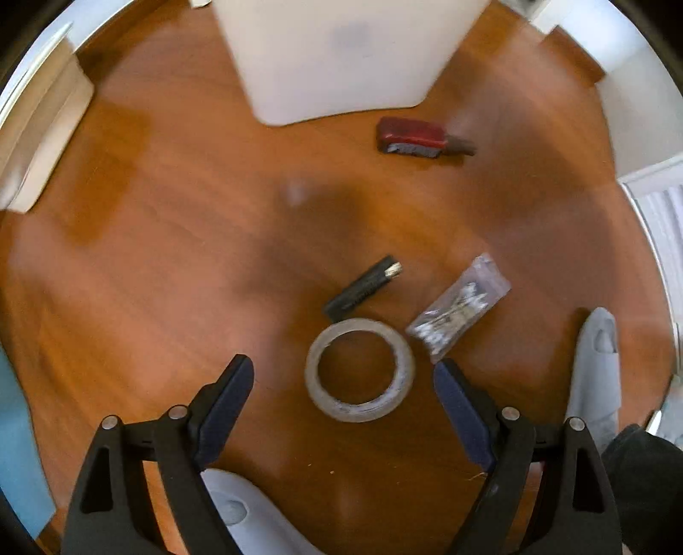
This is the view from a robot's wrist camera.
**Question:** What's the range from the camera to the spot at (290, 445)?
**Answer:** 245 mm

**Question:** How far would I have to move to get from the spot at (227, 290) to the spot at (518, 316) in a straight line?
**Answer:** 334 mm

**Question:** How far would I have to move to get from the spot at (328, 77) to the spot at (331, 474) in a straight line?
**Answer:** 421 mm

